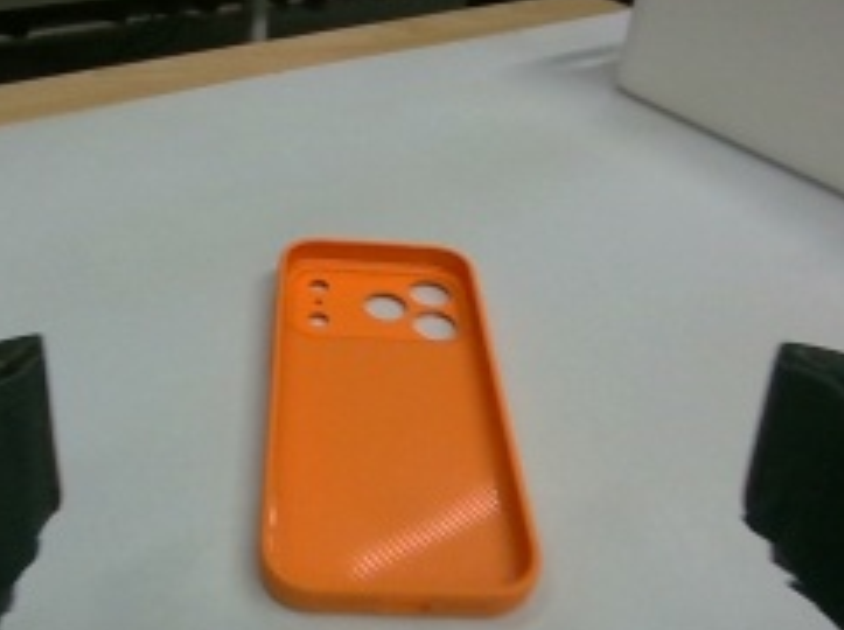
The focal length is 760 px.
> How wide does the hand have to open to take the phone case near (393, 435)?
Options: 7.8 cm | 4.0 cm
7.8 cm
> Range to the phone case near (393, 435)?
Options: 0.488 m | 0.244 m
0.244 m
